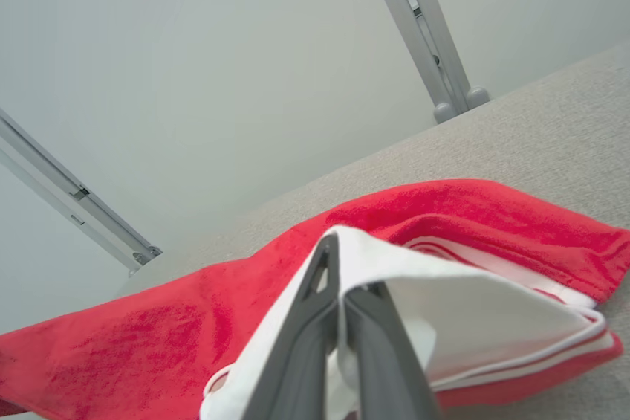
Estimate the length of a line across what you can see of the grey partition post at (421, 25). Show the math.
Real size ≈ 8.0 cm
Endpoints: (401, 35), (443, 16)
Apparent size = √((443 − 401)² + (35 − 16)²) = 46 px
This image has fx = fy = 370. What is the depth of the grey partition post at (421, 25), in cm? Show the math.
Distance from the camera = focal length × real size ÷ apparent size = 370 × 8.0 ÷ 46 = 64.3 cm
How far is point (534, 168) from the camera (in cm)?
26.4
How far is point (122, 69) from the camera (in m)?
0.827
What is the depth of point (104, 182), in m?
1.058
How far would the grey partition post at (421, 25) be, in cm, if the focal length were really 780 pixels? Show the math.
Distance from the camera = focal length × real size ÷ apparent size = 780 × 8.0 ÷ 46 = 135.7 cm
